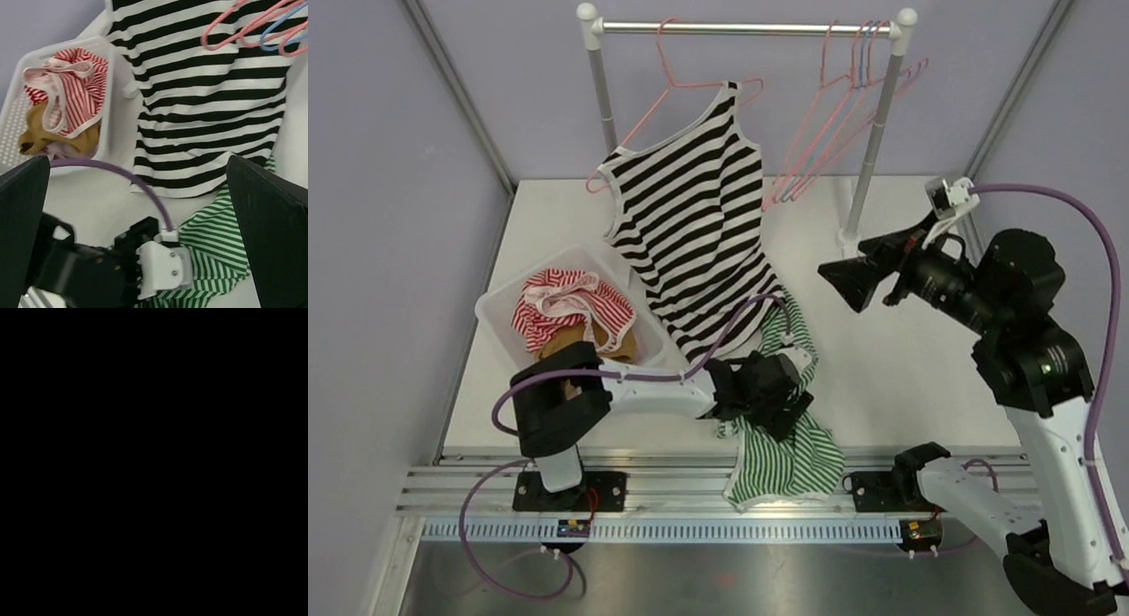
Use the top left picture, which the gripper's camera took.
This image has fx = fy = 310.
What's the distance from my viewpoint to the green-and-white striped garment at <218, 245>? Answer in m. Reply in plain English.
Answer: Close to 0.474 metres.
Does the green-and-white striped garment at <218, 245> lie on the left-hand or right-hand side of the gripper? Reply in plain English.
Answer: Hmm, right.
